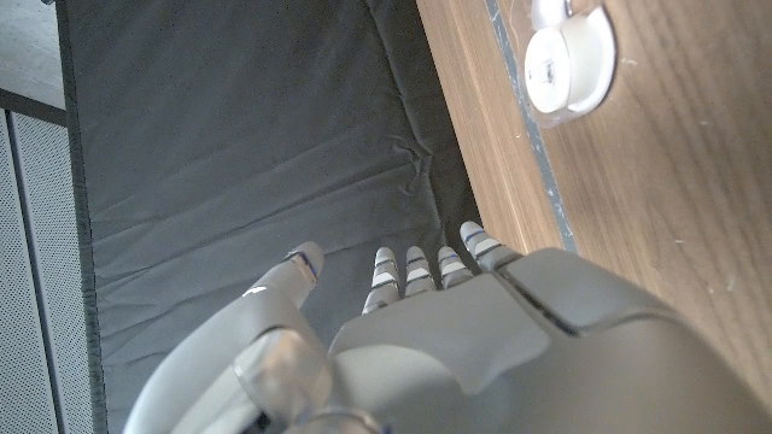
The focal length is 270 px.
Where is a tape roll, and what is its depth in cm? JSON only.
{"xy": [567, 60], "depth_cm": 14.6}
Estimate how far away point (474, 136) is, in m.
0.396
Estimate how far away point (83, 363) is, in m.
0.556
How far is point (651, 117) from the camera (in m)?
0.124
